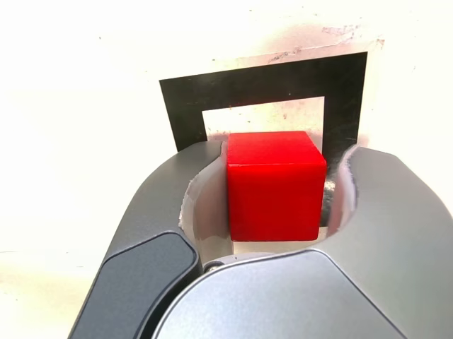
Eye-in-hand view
Operator: the red cube, width
(in inches) Return JSON.
Robot: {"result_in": 1.5}
Operator: I'd like the distance from the camera to the red cube. (in inches) Return JSON.
Robot: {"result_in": 4.2}
